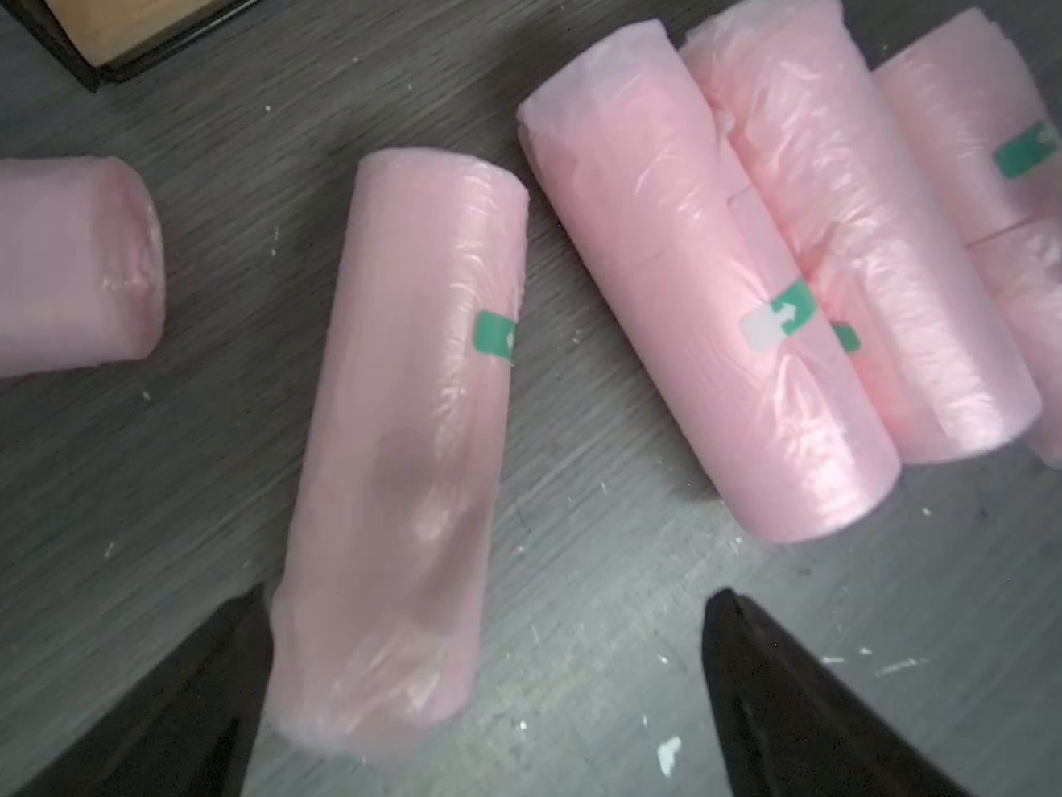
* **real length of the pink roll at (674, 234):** 13.9 cm
